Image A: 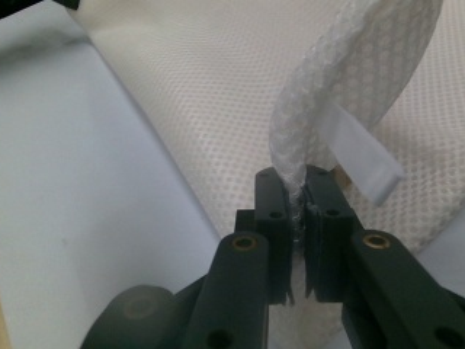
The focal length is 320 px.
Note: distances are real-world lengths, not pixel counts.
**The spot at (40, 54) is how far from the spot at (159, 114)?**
249 mm

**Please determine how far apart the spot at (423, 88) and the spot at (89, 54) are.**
306 mm

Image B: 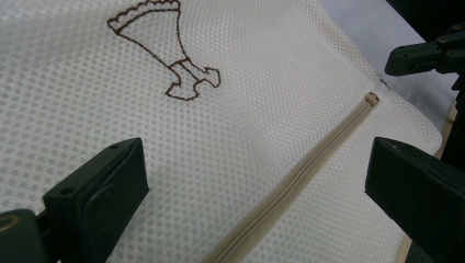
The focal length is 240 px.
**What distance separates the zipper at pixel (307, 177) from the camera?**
161 mm

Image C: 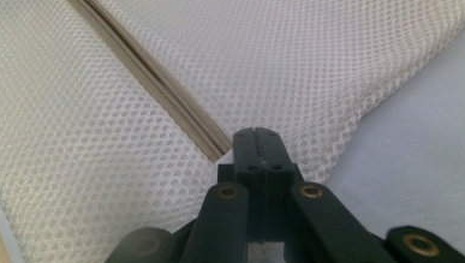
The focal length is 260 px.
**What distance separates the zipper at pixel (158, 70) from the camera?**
124 mm

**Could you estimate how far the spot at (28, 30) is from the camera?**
146 mm

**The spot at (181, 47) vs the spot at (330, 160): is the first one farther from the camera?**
yes

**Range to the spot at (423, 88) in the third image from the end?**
174 mm

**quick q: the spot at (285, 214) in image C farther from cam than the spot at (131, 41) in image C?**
no

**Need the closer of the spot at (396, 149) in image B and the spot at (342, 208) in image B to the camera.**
the spot at (396, 149) in image B

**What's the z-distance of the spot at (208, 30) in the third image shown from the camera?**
158 mm

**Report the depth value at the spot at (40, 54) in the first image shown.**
364 mm

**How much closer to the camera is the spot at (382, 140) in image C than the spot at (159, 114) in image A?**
83 mm

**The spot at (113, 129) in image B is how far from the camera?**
125 mm

